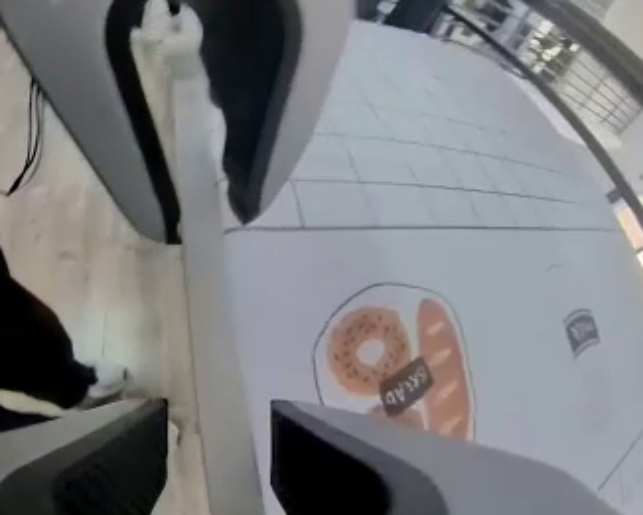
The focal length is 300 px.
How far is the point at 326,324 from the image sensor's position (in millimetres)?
203

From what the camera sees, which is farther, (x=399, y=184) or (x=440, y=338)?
(x=399, y=184)

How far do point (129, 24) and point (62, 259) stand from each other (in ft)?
3.520

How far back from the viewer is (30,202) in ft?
2.585

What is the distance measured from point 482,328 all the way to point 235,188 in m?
0.234

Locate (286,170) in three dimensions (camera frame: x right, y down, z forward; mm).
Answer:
(-13, -36, 123)

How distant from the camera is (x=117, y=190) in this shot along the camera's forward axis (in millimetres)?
88

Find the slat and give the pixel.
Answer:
(202, 312)

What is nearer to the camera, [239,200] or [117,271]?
[239,200]

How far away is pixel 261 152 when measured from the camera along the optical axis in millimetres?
113

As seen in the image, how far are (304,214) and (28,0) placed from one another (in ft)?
0.706

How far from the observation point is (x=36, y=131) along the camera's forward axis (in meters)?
0.938

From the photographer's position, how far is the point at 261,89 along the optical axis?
0.353ft

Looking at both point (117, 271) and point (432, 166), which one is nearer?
point (432, 166)

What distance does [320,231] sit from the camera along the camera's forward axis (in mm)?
239

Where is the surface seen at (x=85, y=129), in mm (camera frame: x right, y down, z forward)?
(-75, -44, 72)

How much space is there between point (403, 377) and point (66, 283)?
1028mm

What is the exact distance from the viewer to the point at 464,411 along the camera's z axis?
0.211 metres
